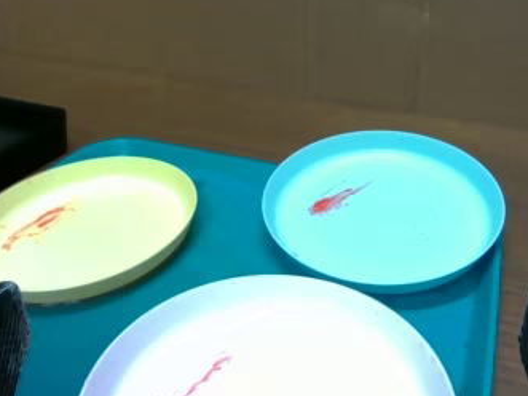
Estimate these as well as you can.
Determine the axial distance between the fingertips and the plate seen at (82, 227). In m, please.
Answer:
Roughly 0.290 metres
The plate seen at (82, 227) is on the left or the right of the end effector?
Answer:
Left
